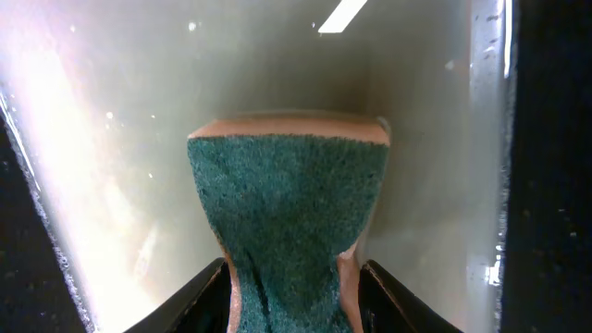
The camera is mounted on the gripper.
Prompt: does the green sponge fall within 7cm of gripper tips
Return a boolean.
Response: true

